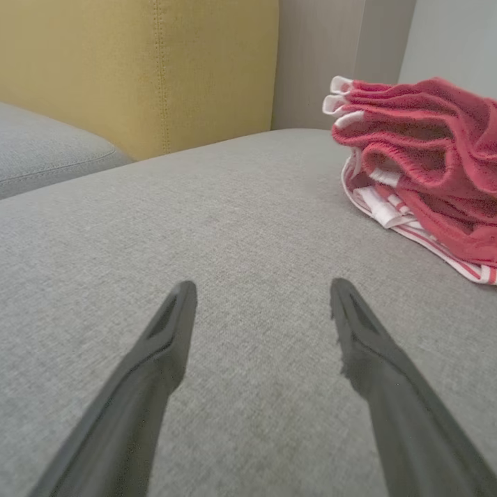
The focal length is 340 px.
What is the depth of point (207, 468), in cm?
10.7
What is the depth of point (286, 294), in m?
0.181
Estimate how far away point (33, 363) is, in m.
0.130
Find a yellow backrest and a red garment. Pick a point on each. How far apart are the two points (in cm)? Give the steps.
Yellow backrest: pixel (107, 58), depth ≈ 54.0 cm
Red garment: pixel (463, 170), depth ≈ 20.4 cm
Offset across the image ≈ 45.9 cm
Depth offset = 54.0 − 20.4 = 33.6 cm
Distance = √(offset across the image² + depth offset²) = √(45.9² + 33.6²) = 56.9 cm
